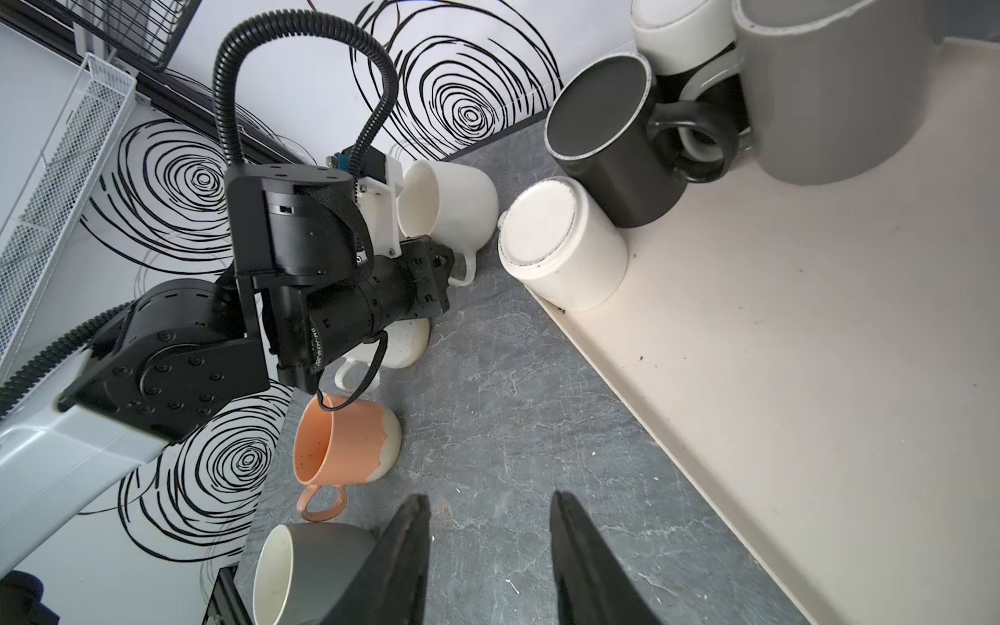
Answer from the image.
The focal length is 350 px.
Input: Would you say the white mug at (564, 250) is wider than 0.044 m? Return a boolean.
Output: true
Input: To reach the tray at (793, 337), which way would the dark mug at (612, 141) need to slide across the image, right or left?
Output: right
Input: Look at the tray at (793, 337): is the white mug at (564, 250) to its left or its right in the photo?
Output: left
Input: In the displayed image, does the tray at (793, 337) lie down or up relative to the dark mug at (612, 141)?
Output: down
